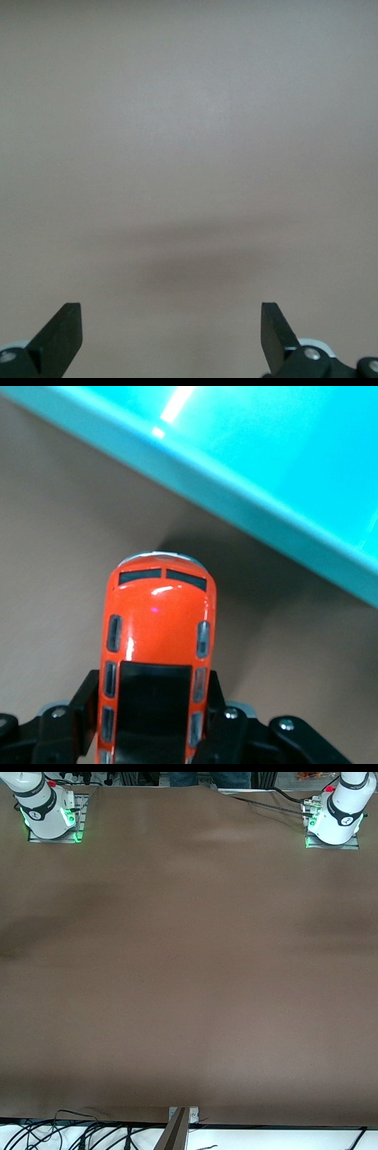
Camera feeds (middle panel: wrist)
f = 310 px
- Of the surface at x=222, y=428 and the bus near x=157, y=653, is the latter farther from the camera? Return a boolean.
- False
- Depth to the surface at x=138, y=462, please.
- 17.7 cm
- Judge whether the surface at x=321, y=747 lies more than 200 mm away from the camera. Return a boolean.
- False
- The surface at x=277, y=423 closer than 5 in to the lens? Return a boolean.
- False
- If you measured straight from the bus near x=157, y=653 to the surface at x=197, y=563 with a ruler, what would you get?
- 4.3 cm
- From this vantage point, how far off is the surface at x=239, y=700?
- 21.0 cm
